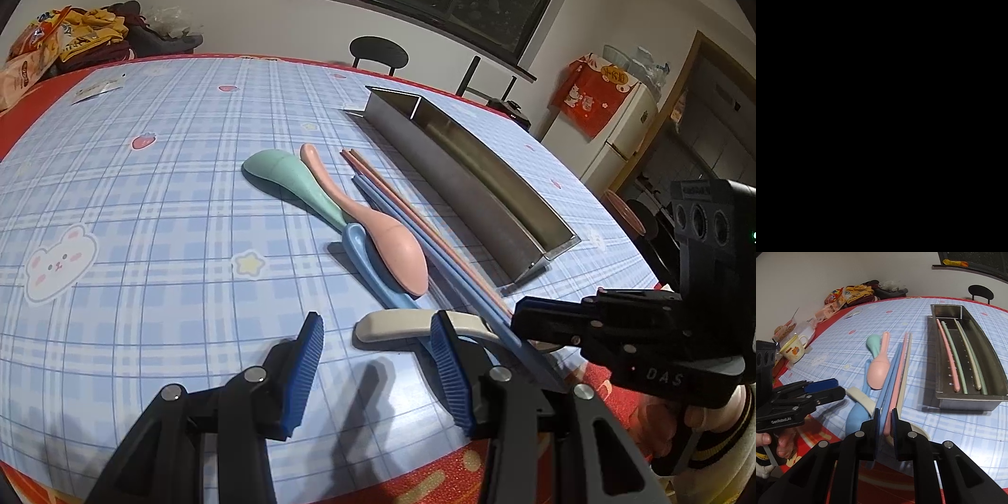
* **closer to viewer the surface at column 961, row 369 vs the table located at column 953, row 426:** The table located at column 953, row 426
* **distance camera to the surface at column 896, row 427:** 3.6 inches
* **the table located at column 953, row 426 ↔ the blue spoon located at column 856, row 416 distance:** 4.8 inches
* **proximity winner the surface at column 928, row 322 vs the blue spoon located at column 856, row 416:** The blue spoon located at column 856, row 416
